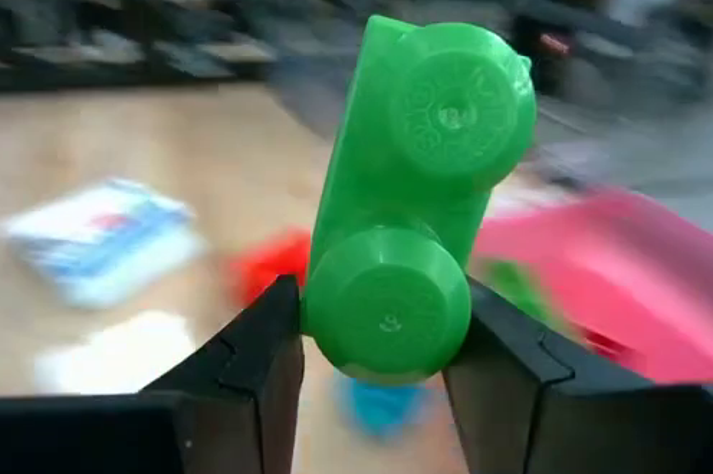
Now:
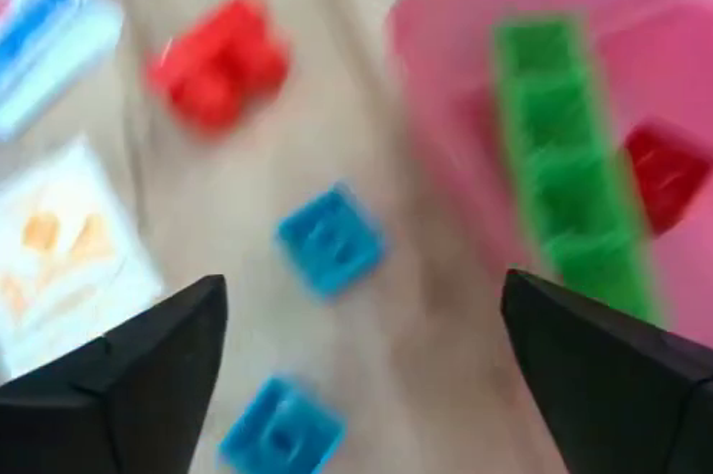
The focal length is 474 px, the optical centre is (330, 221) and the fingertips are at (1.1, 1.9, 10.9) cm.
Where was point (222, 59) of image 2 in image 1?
[281, 261]
